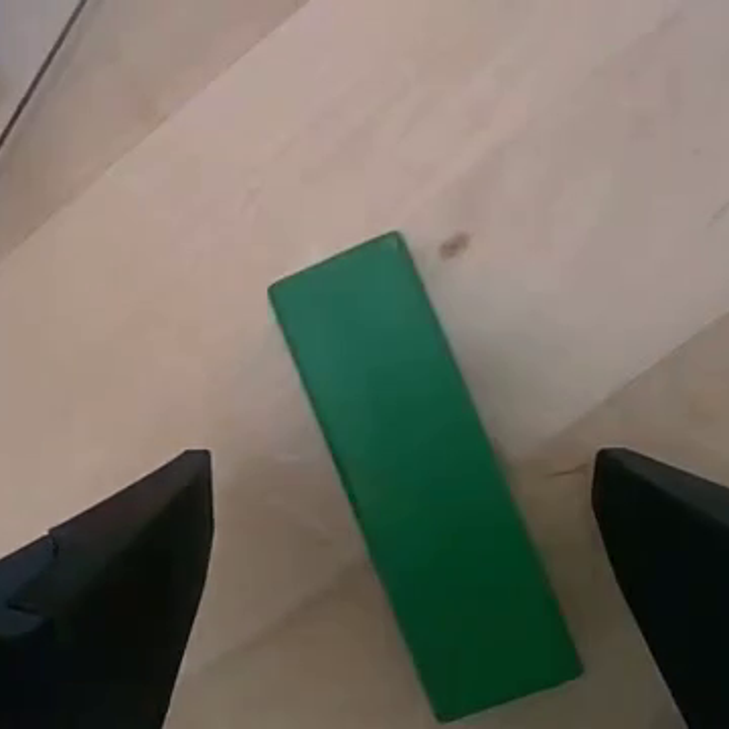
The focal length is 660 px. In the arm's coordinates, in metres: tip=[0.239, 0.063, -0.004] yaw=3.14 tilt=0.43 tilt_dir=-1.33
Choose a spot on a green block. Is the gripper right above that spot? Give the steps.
Green block: at (456, 557)
Going straight down, the gripper lands at: (397, 486)
Error right in the image ~ 0.009 m
Error up in the image ~ -0.012 m
Image right, in the arm's axes = (cos(yaw), sin(yaw)) = (cos(3.14), sin(3.14)) = (-1.000, 0.002)
Image up, in the arm's axes = (-sin(yaw), cos(yaw)) = (-0.002, -1.000)
Move = error right * image right + error up * image up = 0.009 * (-1.000, 0.002) + (-0.012) * (-0.002, -1.000) = (-0.009, 0.012) m
Goal = tip + move = (0.239, 0.063) + (-0.009, 0.012) = (0.230, 0.075) m
Length of the move = sqrt((-0.009)**2 + 0.012**2) = 0.015 m
Lined up (within 0.02 m)? 0.015 < 0.02, so yes
